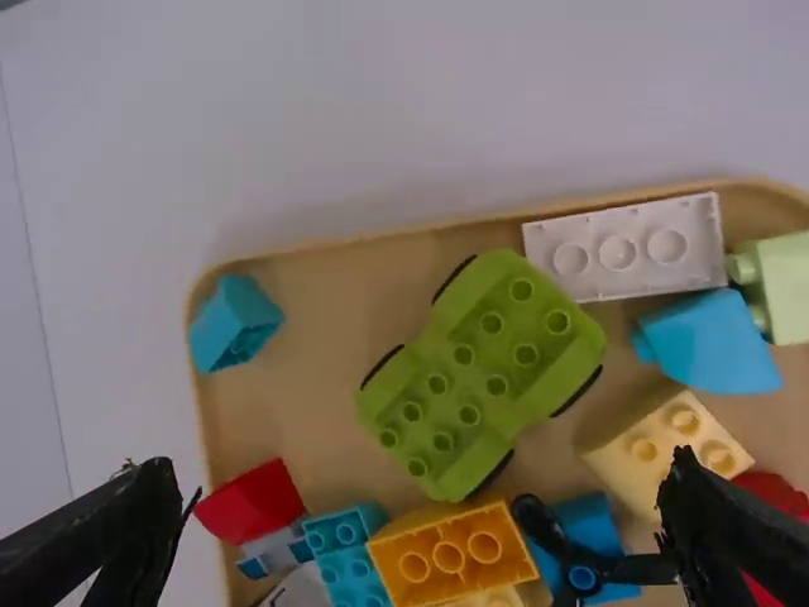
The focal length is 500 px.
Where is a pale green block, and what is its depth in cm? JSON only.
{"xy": [771, 268], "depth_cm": 14.5}
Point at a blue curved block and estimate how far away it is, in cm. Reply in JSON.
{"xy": [705, 342], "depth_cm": 15.2}
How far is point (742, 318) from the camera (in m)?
0.15
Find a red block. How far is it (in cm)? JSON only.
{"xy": [259, 502], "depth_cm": 22.5}
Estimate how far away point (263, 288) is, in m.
0.24
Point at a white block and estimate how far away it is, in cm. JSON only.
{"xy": [655, 247], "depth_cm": 17.1}
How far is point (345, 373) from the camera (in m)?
0.23
